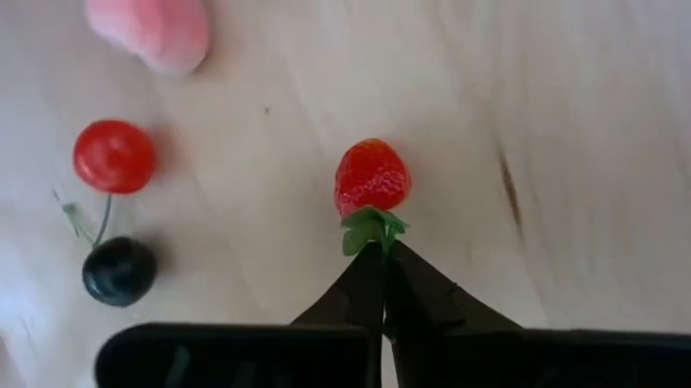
Estimate how far from the lens the dark berry at (120, 271) is. (in cm)
about 12.4 centimeters
So how far away from us is the small red strawberry at (369, 178) in this picture, in cm?
about 10.3 centimeters
So how far away from us is the red cherry at (114, 156) in this picture, in cm?
about 11.5 centimeters
the depth at the spot at pixel (487, 231), in cm?
about 10.9 centimeters
Looking at this photo, would you say the spot at pixel (499, 279) is nearer to the camera than the spot at pixel (150, 336)? Write 1 for yes and 0 for no.
0
Can you tell how far the spot at pixel (306, 303) is from the camera, in cm?
about 12.7 centimeters
I want to know how far the spot at pixel (189, 272) is from the camera. (in cm)
about 13.6 centimeters
Taking depth into account, what's the distance between the dark berry at (120, 271) and the red cherry at (114, 156), in cm?
about 4.1 centimeters
